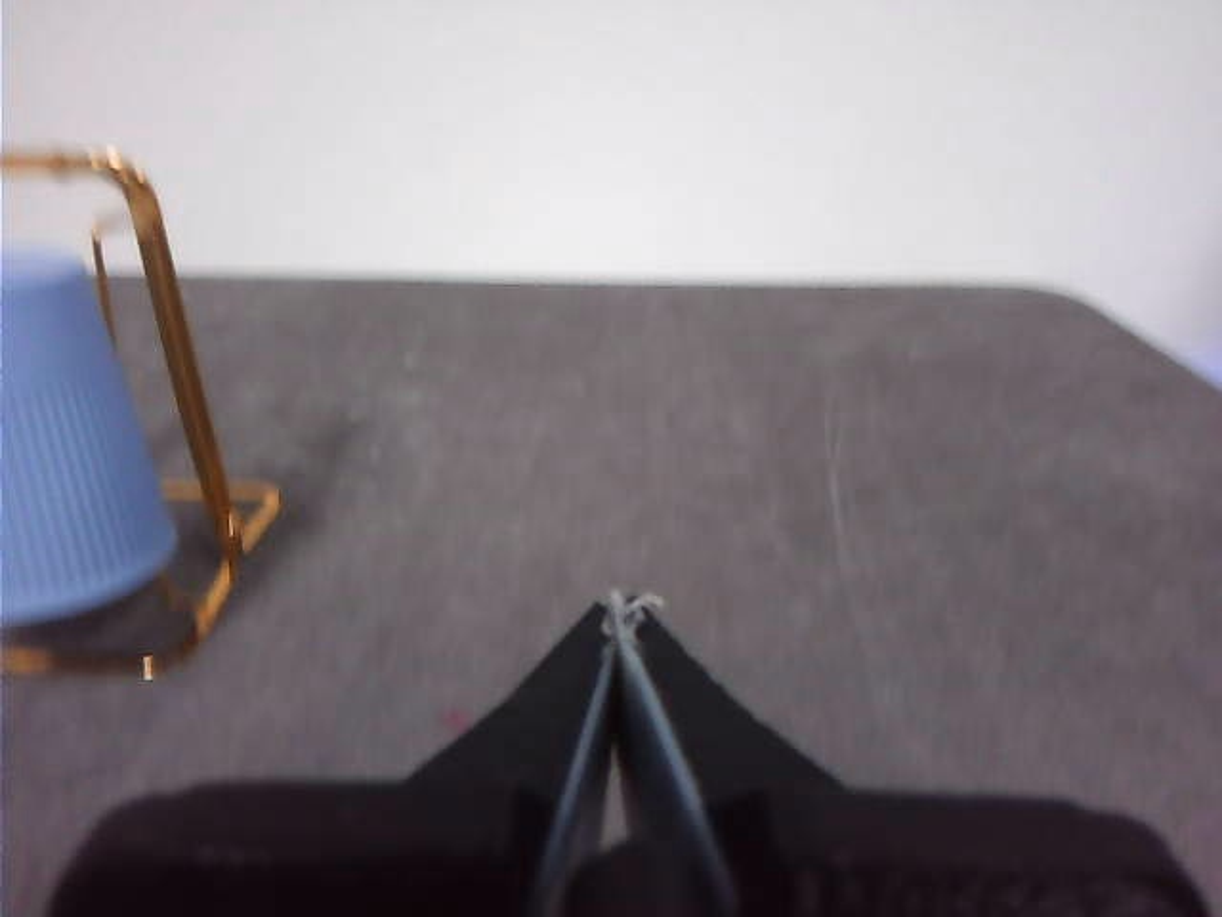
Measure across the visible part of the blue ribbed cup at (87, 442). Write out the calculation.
True size: about 10.9 cm
Edge pixels: (87, 274), (87, 608)
Size in the image = 608 - 274 = 334 px
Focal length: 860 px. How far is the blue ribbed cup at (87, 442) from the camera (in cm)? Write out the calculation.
Distance from the camera = focal length * true size / size in the image = 860 * 10.9 / 334 = 28.1 cm
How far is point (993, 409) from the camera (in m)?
0.539
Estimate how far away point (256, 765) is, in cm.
27.7
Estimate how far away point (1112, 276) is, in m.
0.778
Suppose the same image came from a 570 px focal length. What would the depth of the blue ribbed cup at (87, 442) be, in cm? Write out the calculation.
Distance from the camera = focal length * true size / size in the image = 570 * 10.9 / 334 = 18.6 cm
